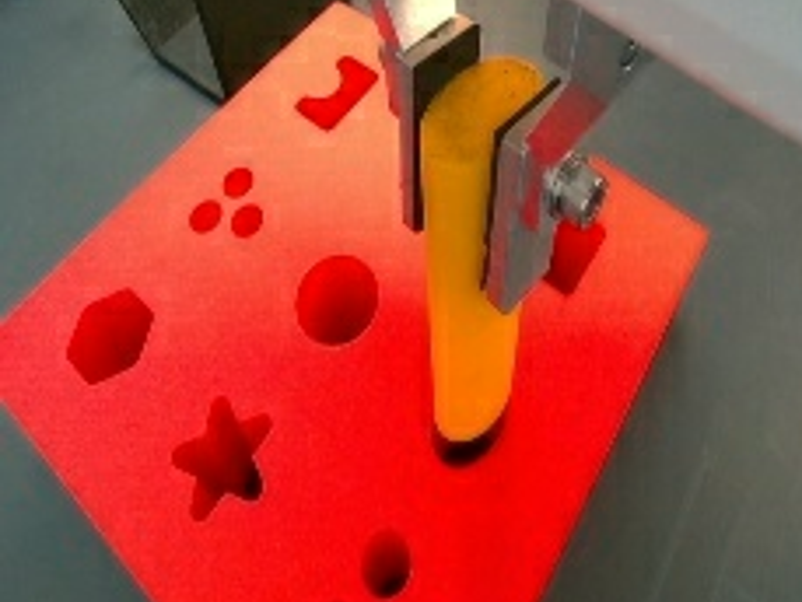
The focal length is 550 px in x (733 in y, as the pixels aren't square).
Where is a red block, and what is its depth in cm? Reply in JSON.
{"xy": [260, 460], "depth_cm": 20.4}
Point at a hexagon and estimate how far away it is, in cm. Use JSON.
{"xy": [110, 334], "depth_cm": 24.3}
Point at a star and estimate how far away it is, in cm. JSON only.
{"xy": [222, 460], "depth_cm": 22.1}
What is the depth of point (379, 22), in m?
0.125
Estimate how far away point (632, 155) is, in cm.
33.5
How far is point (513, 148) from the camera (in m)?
0.111
